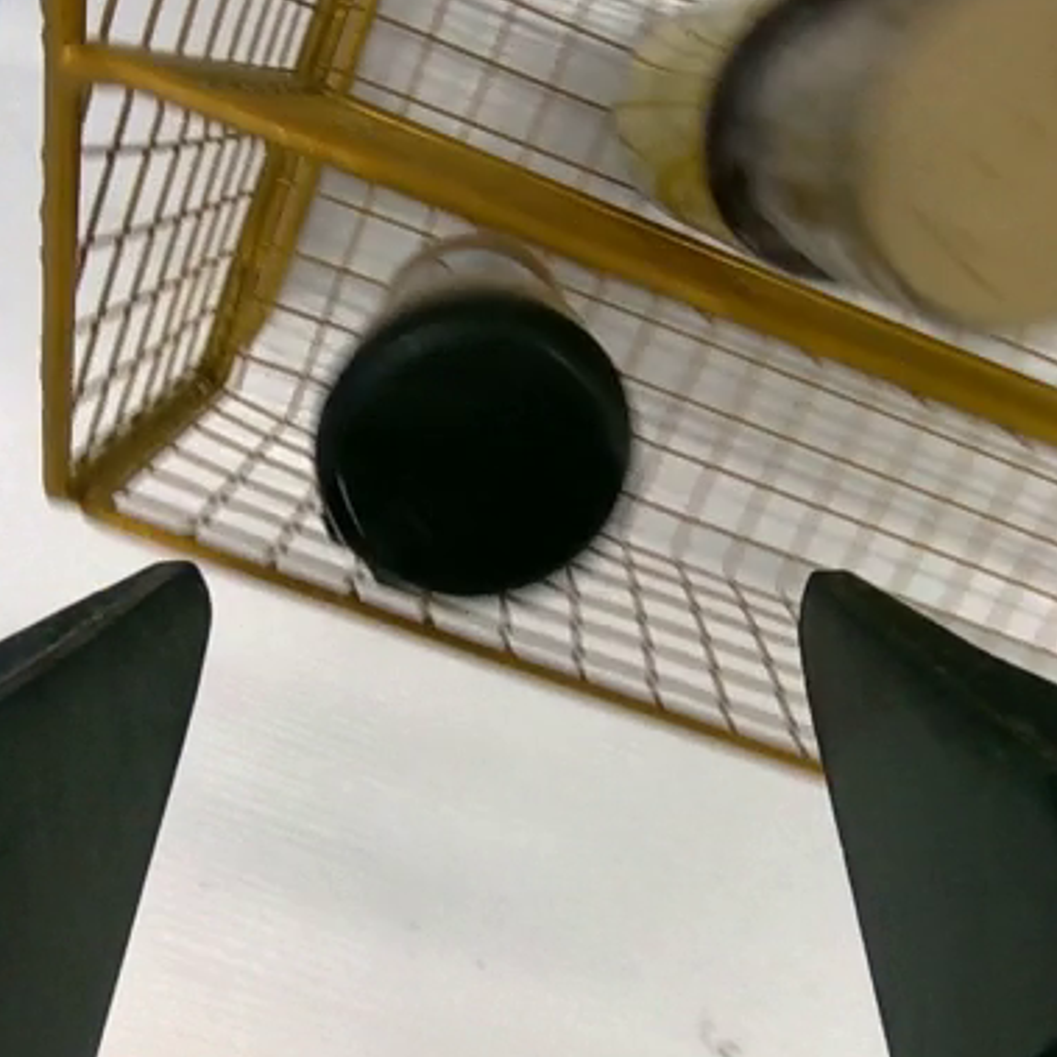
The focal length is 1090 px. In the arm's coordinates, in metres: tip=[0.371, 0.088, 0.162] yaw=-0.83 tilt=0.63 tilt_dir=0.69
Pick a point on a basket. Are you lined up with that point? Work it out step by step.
Basket: pixel (347, 1)
Where the gripper would land if lowered straight down: (503, 588)
Offset right in the picture ≈ -0.033 m
Offset up in the picture ≈ 0.091 m
Picture right, in the arm's axes = (cos(yaw), sin(yaw)) = (cos(-0.83), sin(-0.83)) = (0.675, -0.738)
Picture up, in the arm's axes = (-sin(yaw), cos(yaw)) = (0.738, 0.675)
Move = offset right × picture right + offset up × picture up = -0.033 × (0.675, -0.738) + 0.091 × (0.738, 0.675) = (0.045, 0.086) m
New position = tip + move = (0.371, 0.088) + (0.045, 0.086) = (0.416, 0.174) m
Distance to move = √(0.045² + 0.086²) = 0.097 m
Lined up (within 0.02 m)? 0.097 ≥ 0.02, so no
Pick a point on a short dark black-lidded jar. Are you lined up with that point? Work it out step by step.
Short dark black-lidded jar: pixel (472, 447)
Where the gripper would land if lowered straight down: (503, 588)
Offset right in the picture ≈ -0.004 m
Offset up in the picture ≈ 0.022 m
Picture right, in the arm's axes = (cos(yaw), sin(yaw)) = (cos(-0.83), sin(-0.83)) = (0.675, -0.738)
Picture up, in the arm's axes = (-sin(yaw), cos(yaw)) = (0.738, 0.675)
Move = offset right × picture right + offset up × picture up = -0.004 × (0.675, -0.738) + 0.022 × (0.738, 0.675) = (0.014, 0.018) m
New position = tip + move = (0.371, 0.088) + (0.014, 0.018) = (0.385, 0.106) m
Distance to move = √(0.014² + 0.018²) = 0.023 m
Lined up (within 0.02 m)? 0.023 ≥ 0.02, so no
